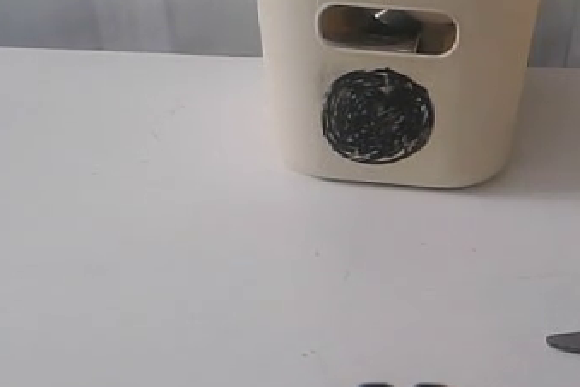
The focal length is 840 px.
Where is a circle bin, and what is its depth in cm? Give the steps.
Location: (384, 113)
Opposite edges: (260, 21), (531, 38)
Size in the image = sqrt((531 - 260)^2 + (38 - 21)^2) = 272 px
Actual size ≈ 18.7 cm
Distance = focal length * actual size / size in the image = 840 * 18.7 / 272 = 57.8 cm
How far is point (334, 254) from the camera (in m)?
0.527
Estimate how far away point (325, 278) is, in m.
0.504
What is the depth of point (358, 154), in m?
0.591
